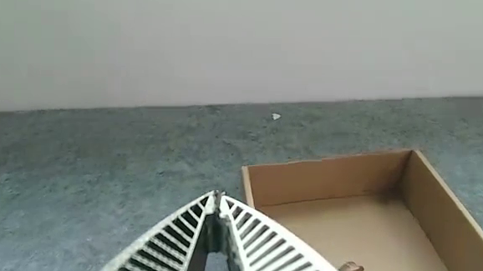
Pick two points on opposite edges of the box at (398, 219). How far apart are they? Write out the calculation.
Physical size ≈ 9.2 cm
Edges: (362, 265), (436, 172)
Size in the image = √((436 - 362)² + (265 - 172)²) = 119 px
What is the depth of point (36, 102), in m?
0.476
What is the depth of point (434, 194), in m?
0.294
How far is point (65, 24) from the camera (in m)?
0.413
